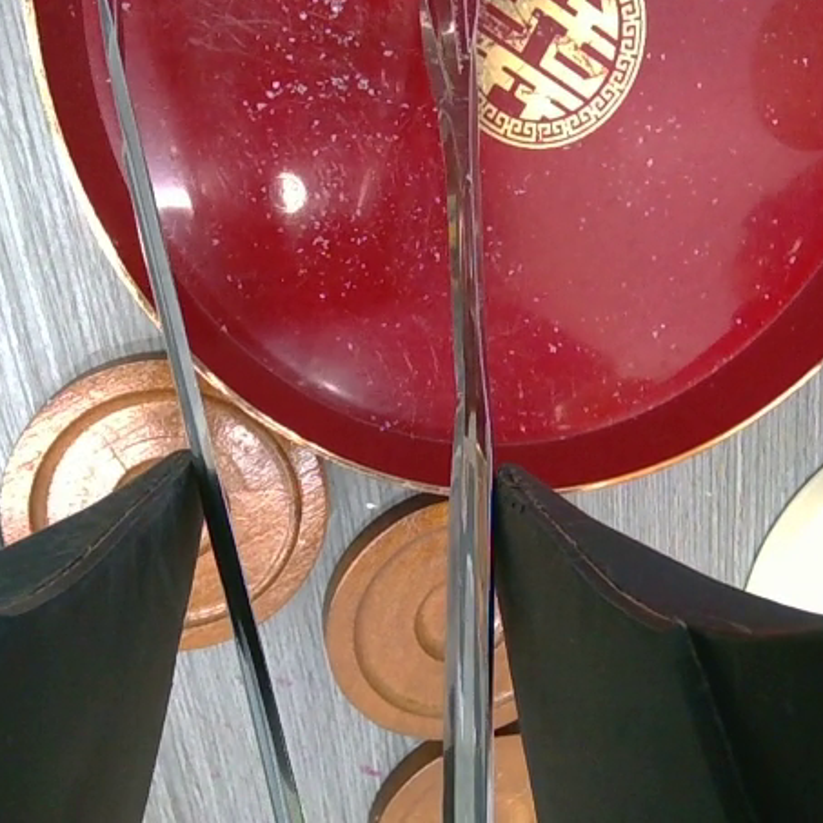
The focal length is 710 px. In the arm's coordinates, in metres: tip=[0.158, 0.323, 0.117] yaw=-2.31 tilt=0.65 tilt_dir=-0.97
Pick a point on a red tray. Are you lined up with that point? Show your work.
Red tray: pixel (709, 124)
Spot straight below the gripper: (298, 370)
Error right in the picture: about 0.142 m
Error up in the picture: about 0.083 m
Picture right, in the arm's axes = (cos(yaw), sin(yaw)) = (cos(-2.31), sin(-2.31)) = (-0.674, -0.739)
Picture up, in the arm's axes = (-sin(yaw), cos(yaw)) = (0.739, -0.674)
Move = error right * picture right + error up * picture up = 0.142 * (-0.674, -0.739) + 0.083 * (0.739, -0.674) = (-0.034, -0.161) m
Goal = tip + move = (0.158, 0.323) + (-0.034, -0.161) = (0.124, 0.162) m
Length of the move = sqrt((-0.034)^2 + (-0.161)^2) = 0.165 m
Lined up (within 0.02 m)? 0.165 >= 0.02, so no
